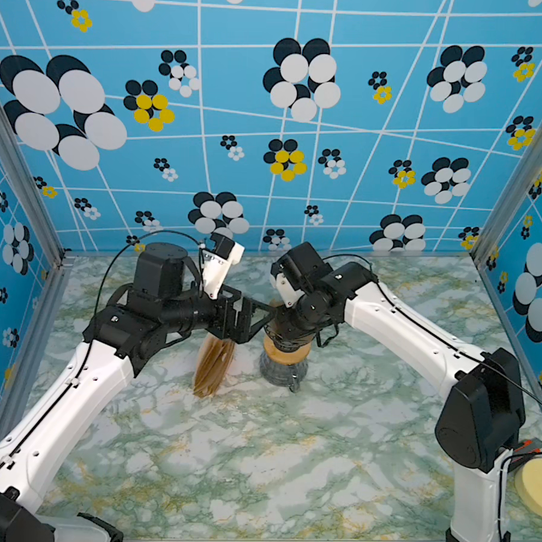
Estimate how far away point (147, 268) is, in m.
0.553
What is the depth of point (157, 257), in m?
0.555
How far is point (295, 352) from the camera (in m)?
0.908
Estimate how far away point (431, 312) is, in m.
1.108
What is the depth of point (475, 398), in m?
0.483
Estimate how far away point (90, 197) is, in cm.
111.9
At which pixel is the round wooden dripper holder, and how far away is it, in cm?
(287, 358), 90.4 cm
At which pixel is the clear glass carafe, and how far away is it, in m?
(290, 376), 0.899 m
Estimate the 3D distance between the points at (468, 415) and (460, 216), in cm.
82.6
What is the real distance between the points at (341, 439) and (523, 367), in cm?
50.7
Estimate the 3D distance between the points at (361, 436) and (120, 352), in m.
0.596
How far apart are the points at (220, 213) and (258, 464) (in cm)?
63.4
